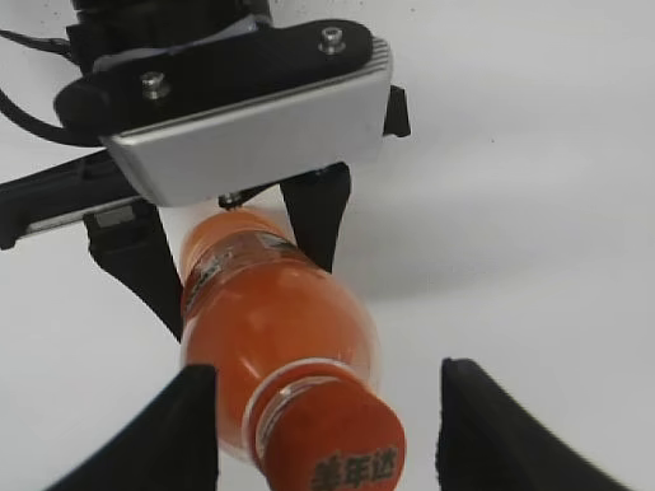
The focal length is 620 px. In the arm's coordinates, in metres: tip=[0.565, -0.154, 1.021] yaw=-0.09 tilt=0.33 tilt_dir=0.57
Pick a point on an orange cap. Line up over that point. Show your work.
Orange cap: at (333, 452)
Spot straight below the gripper: (332, 413)
Error right in the image ≈ -0.003 m
Error up in the image ≈ -0.004 m
Image right, in the arm's axes = (cos(yaw), sin(yaw)) = (cos(-0.09), sin(-0.09)) = (0.996, -0.090)
Image up, in the arm's axes = (-sin(yaw), cos(yaw)) = (0.090, 0.996)
Move = error right × image right + error up × image up = -0.003 × (0.996, -0.090) + (-0.004) × (0.090, 0.996) = (-0.003, -0.004) m
Target = tip + move = (0.565, -0.154) + (-0.003, -0.004) = (0.562, -0.158) m
Length of the move = √((-0.003)² + (-0.004)²) = 0.005 m
Lined up to begin with (within 0.02 m)? 0.005 < 0.02, so yes
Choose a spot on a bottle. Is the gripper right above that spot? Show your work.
Bottle: at (286, 336)
Spot straight below the gripper: (332, 413)
Error right in the image ≈ -0.003 m
Error up in the image ≈ 0.006 m
Image right, in the arm's axes = (cos(yaw), sin(yaw)) = (cos(-0.09), sin(-0.09)) = (0.996, -0.090)
Image up, in the arm's axes = (-sin(yaw), cos(yaw)) = (0.090, 0.996)
Move = error right × image right + error up × image up = -0.003 × (0.996, -0.090) + 0.006 × (0.090, 0.996) = (-0.002, 0.006) m
Target = tip + move = (0.565, -0.154) + (-0.002, 0.006) = (0.563, -0.148) m
Length of the move = √((-0.002)² + 0.006²) = 0.006 m
Lined up (within 0.02 m)? 0.006 < 0.02, so yes
